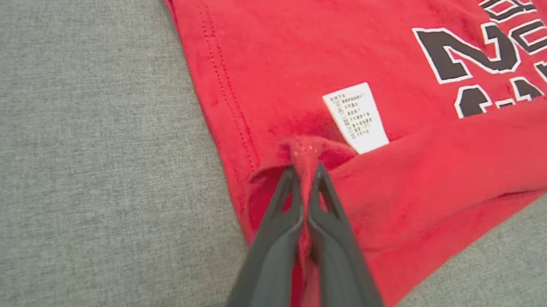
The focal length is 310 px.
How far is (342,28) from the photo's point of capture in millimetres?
191

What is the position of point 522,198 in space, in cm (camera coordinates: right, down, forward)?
(14.9, 2.7, 17.0)

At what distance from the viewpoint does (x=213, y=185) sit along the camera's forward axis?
5.52 inches

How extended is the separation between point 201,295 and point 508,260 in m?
0.160

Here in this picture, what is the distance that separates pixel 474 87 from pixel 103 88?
0.698 feet

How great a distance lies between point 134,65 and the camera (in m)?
0.156

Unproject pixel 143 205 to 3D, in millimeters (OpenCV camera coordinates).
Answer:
(-55, 22, 132)

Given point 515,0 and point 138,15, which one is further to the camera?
point 515,0

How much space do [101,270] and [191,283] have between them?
0.035 meters

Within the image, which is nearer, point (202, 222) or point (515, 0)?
point (202, 222)

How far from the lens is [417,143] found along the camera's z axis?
0.152 m

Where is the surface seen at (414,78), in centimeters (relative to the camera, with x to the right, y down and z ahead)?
(8.6, -4.6, 18.2)

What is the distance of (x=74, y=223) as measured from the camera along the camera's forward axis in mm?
126

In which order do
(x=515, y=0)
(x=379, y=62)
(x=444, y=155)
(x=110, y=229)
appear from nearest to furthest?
1. (x=110, y=229)
2. (x=444, y=155)
3. (x=379, y=62)
4. (x=515, y=0)

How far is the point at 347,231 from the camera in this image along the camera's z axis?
7.5 cm

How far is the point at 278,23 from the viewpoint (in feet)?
0.600

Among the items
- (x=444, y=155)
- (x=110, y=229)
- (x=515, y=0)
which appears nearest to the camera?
(x=110, y=229)

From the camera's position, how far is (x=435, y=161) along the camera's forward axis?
15.6cm

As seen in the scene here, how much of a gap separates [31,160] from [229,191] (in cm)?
8.3

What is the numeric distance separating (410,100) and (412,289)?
0.103m

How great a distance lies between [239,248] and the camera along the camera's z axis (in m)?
0.133

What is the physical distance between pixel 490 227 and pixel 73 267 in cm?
20.1
